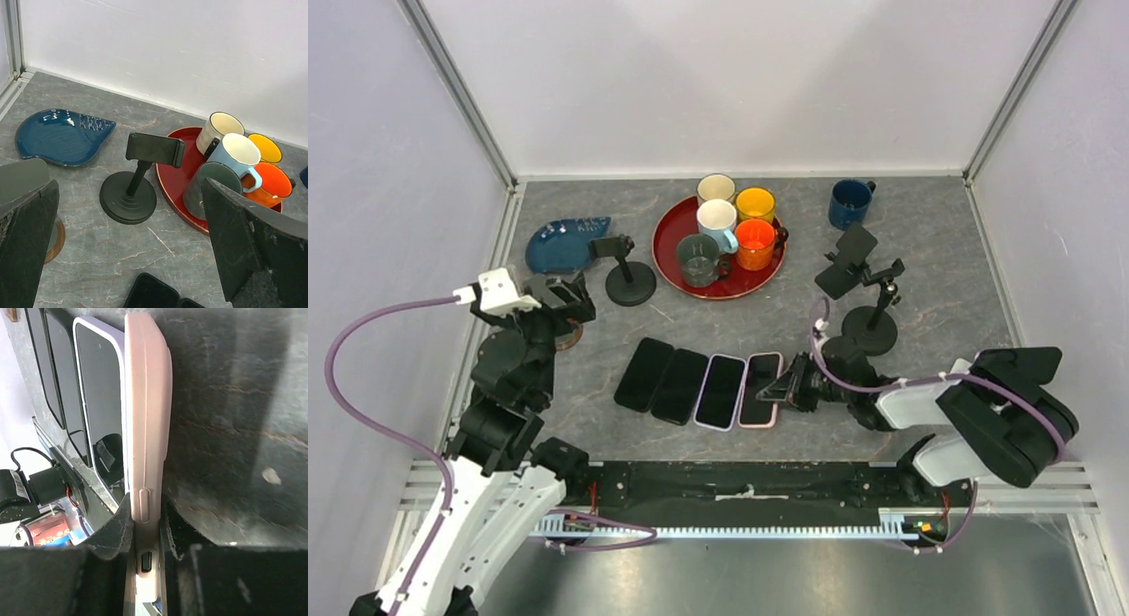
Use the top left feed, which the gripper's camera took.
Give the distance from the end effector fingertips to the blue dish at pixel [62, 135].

~42.2cm.

